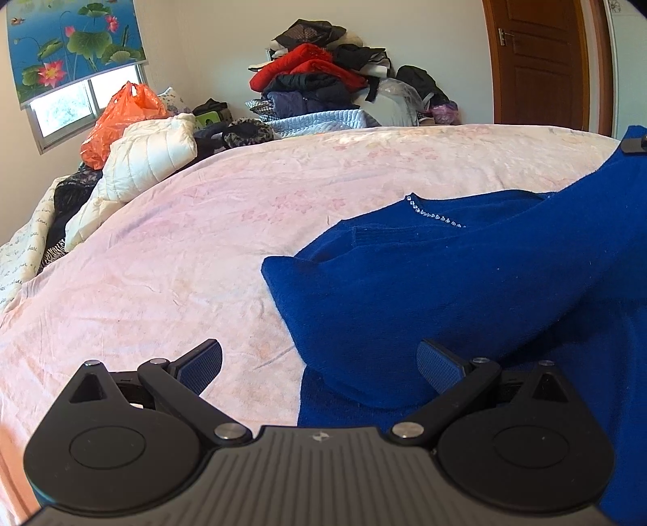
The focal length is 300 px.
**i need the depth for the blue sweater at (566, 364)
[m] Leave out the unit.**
0.138

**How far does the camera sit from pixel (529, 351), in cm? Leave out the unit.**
15.5

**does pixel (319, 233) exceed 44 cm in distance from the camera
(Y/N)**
N

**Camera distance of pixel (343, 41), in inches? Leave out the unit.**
64.8

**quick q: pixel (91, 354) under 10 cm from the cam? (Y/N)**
N

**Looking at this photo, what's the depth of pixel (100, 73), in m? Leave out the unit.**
1.492

